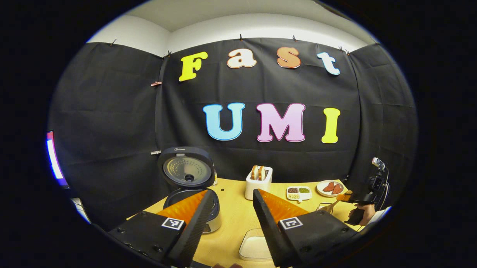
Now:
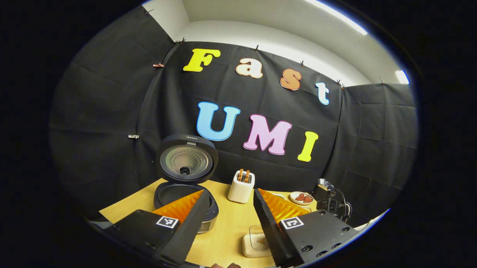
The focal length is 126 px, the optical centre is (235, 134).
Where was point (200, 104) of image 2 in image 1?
[204, 108]
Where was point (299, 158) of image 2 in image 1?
[323, 140]
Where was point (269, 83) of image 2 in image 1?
[266, 68]
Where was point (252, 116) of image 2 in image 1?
[259, 107]
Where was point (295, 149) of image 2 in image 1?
[316, 131]
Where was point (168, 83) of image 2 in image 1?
[171, 97]
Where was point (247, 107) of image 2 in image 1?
[251, 98]
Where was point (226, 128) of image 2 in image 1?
[235, 125]
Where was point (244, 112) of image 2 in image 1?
[249, 105]
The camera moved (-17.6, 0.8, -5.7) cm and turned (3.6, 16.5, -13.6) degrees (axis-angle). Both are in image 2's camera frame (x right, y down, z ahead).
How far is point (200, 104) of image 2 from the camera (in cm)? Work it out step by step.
Match in image 1: (204, 108)
Lens distortion: too large to triangulate
Depth ≈ 94.0 cm
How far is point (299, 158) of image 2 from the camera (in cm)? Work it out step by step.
Match in image 1: (323, 140)
Lens distortion: too large to triangulate
Depth ≈ 98.7 cm
